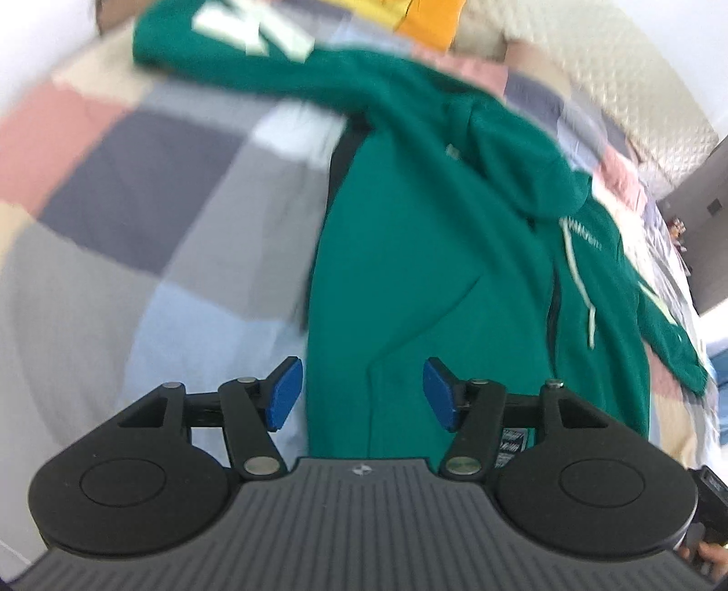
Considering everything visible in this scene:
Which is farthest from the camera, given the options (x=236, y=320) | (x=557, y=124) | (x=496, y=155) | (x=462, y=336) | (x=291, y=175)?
(x=557, y=124)

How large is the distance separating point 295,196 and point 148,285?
6.23 inches

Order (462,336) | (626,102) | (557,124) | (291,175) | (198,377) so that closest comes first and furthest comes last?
(198,377), (462,336), (291,175), (557,124), (626,102)

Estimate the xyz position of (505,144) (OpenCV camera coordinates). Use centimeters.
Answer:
(18.2, -18.5, 39.9)

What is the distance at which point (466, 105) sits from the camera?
1.396 ft

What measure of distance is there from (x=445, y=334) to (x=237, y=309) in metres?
0.17

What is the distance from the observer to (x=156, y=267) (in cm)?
22.7

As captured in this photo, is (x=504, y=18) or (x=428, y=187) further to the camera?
(x=504, y=18)

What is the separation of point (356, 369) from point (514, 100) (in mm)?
777

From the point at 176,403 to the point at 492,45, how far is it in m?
1.21

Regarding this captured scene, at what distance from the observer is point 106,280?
8.07 inches

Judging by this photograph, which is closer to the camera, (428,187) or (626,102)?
(428,187)

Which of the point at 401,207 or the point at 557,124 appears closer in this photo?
the point at 401,207

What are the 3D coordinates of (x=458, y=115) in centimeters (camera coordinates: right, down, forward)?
(12.7, -23.5, 42.5)

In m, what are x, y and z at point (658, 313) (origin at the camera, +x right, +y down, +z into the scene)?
(0.613, 0.058, 0.529)

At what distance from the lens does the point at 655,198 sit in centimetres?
111.8

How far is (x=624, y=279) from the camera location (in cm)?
48.1

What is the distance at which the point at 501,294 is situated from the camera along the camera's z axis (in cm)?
32.8

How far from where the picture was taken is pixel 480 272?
0.33m

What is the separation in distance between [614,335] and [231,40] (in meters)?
0.65

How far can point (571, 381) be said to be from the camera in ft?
1.09

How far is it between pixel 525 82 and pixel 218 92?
2.441 feet

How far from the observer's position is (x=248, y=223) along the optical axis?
0.913ft
